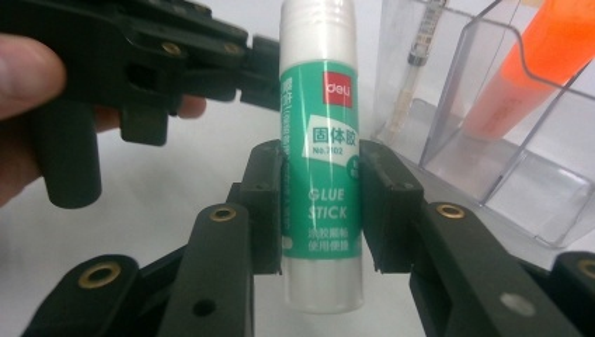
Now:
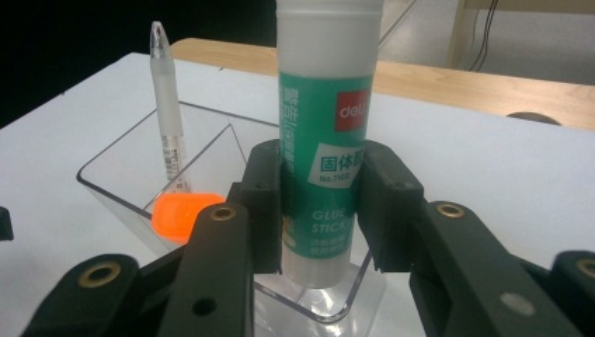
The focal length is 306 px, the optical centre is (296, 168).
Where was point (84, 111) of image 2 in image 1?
out of view
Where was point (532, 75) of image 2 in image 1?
out of view
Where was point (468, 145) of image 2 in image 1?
out of view
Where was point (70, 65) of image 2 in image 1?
out of view
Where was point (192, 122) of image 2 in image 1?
out of view
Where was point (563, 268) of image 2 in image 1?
on the gripper
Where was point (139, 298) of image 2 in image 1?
on the gripper
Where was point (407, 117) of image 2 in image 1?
out of view
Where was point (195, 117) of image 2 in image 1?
out of view
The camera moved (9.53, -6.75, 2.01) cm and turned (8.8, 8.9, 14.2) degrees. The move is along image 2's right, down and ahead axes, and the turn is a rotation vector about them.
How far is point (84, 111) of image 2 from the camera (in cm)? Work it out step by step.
In image 1: out of view, so can't triangulate
Depth by eye ~ 38.7 cm
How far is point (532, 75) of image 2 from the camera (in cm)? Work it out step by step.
In image 1: out of view, so can't triangulate
Depth by eye ~ 144.6 cm
